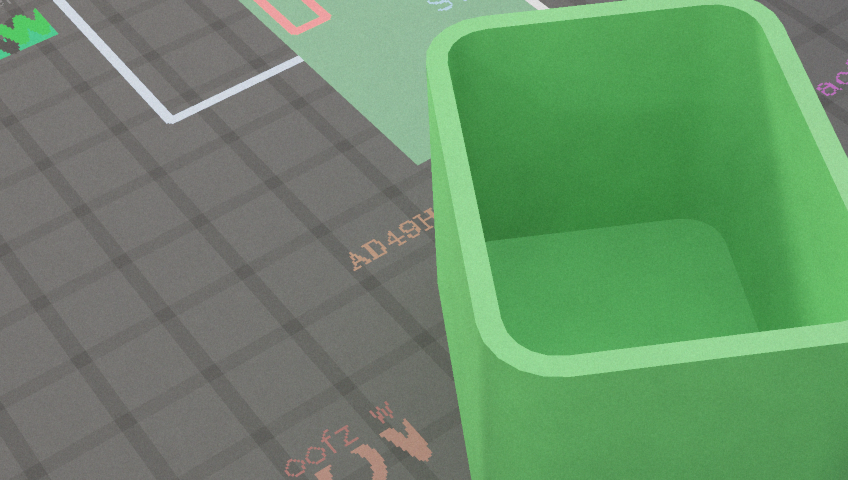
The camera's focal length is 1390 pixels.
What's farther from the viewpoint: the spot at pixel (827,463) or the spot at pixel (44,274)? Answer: spot at pixel (44,274)
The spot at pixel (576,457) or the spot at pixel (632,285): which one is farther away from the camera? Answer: spot at pixel (632,285)
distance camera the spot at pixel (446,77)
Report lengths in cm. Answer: 32.8
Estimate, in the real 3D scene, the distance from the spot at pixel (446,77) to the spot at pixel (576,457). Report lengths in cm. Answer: 9.7
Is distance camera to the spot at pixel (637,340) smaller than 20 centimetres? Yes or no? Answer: no
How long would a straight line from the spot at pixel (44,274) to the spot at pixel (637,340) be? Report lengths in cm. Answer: 16.9
